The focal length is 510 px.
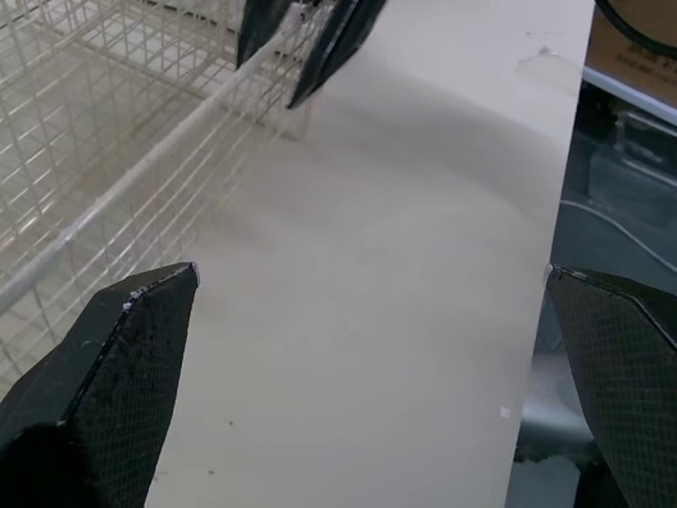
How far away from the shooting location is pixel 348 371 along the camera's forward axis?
0.239 m

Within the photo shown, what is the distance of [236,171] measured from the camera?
0.957 ft

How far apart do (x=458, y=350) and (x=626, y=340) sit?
7.43 inches

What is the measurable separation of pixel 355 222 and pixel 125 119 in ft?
0.490

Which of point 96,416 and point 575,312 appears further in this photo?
point 575,312

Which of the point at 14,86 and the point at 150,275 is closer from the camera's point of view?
the point at 150,275

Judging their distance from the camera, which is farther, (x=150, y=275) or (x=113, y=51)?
(x=113, y=51)

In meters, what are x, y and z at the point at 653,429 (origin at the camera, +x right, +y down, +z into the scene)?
(0.043, 0.024, 0.070)

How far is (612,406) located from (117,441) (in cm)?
7.3

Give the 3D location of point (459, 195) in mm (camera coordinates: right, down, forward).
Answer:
(78, -38, 327)

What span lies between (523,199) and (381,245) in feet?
0.387

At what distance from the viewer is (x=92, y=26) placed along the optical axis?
12.49 inches

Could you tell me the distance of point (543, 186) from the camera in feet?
1.161

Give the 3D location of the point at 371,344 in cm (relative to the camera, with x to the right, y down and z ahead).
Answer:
(1.6, 4.4, 25.0)

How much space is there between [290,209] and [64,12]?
20.5 cm

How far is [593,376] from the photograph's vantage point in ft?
0.282

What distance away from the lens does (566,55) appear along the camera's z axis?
47.1 cm

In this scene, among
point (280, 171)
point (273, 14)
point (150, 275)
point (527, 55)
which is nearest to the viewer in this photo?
point (150, 275)

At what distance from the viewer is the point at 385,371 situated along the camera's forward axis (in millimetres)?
244

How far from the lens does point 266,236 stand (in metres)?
0.272

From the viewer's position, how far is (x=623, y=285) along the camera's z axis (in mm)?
82

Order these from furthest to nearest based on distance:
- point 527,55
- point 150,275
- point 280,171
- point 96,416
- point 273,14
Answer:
point 527,55
point 280,171
point 273,14
point 150,275
point 96,416

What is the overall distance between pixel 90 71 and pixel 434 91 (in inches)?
9.46
